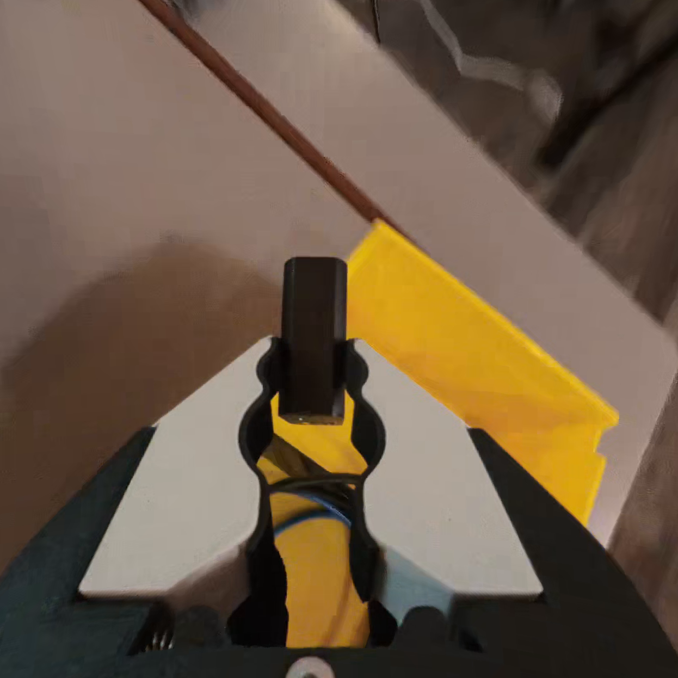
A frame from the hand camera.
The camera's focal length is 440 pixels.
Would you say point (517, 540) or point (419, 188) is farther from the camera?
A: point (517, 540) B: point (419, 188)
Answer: B
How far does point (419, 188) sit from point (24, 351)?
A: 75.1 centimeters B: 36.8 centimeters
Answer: B
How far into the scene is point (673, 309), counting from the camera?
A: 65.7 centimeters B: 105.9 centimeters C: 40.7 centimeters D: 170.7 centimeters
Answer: D
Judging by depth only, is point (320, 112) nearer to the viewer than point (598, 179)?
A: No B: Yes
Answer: B
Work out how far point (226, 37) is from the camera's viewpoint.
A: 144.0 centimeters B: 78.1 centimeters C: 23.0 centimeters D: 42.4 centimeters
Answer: D
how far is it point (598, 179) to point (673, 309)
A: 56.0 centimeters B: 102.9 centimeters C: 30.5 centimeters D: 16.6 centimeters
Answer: A
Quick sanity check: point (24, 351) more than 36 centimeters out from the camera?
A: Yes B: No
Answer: B
